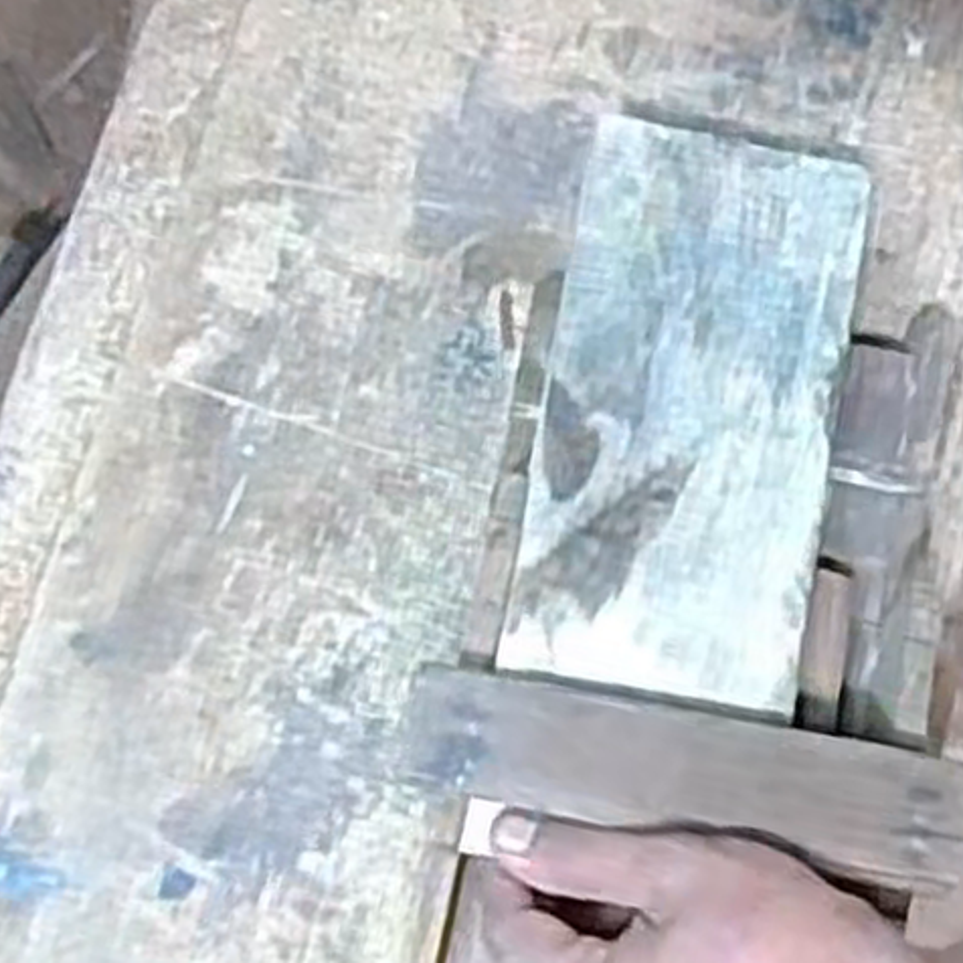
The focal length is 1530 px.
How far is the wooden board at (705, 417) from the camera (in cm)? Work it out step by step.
Edges: (738, 139), (646, 692)
Physical span ≈ 20.1 cm
Apparent span = √((738 − 646)² + (692 − 139)²) = 561 px
Distance = focal length × physical span ÷ apparent span = 1530 × 20.1 ÷ 561 = 54.8 cm
